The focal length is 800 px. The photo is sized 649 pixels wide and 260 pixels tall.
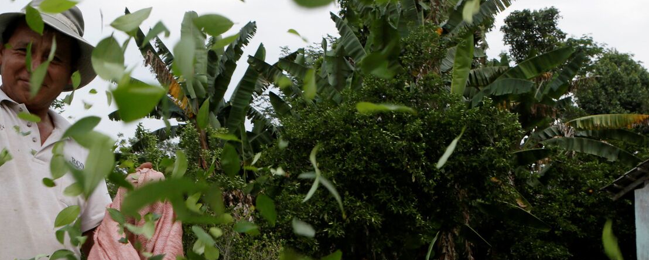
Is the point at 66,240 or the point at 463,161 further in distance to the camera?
the point at 463,161

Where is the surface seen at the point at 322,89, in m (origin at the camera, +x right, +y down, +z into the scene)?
(-0.02, -0.48, 9.55)

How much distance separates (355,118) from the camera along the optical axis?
28.8 feet

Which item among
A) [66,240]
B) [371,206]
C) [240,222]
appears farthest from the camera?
[371,206]

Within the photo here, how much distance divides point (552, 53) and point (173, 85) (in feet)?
15.3

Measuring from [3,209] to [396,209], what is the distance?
742 centimetres

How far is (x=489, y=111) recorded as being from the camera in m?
9.12

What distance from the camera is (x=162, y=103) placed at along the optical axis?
0.81 m

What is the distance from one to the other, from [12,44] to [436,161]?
7.73 meters

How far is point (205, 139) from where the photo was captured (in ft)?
32.1

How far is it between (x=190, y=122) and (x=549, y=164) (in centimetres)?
570

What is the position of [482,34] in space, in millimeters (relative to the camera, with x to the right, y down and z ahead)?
(2402, -1436, 12107)

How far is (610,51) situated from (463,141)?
1447cm

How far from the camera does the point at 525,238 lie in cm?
1045

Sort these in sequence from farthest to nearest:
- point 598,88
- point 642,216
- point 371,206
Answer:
1. point 598,88
2. point 642,216
3. point 371,206

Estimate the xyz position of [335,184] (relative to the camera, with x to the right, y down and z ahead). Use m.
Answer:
(0.13, 0.61, 8.86)

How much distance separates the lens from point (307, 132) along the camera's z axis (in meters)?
8.84

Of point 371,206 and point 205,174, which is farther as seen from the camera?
point 371,206

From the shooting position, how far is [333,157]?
28.6 feet

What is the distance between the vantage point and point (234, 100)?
10471 millimetres

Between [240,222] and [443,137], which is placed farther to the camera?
[443,137]

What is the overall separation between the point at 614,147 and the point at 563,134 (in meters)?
0.87

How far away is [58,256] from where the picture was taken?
3.70 feet
